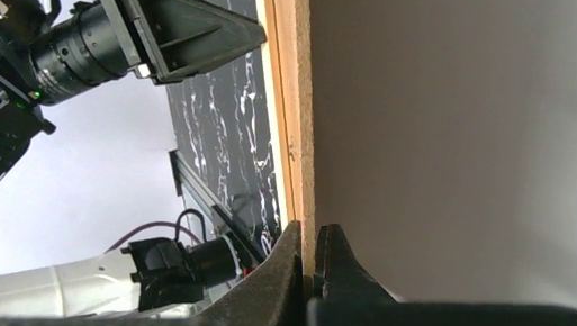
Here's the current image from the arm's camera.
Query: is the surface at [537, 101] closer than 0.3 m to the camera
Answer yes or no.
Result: yes
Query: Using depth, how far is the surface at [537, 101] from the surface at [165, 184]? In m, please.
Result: Just about 0.822 m.
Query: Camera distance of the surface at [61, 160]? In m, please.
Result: 0.851 m, roughly.
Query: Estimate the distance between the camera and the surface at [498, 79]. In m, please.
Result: I'd estimate 0.224 m.
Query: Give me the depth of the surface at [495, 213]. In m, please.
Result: The surface at [495, 213] sits about 0.248 m away.
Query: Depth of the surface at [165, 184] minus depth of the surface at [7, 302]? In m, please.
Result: 0.403 m behind.
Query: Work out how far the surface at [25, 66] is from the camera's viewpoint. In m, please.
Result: It's roughly 0.408 m from the lens.
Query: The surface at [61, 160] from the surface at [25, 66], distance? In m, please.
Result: Just about 0.479 m.
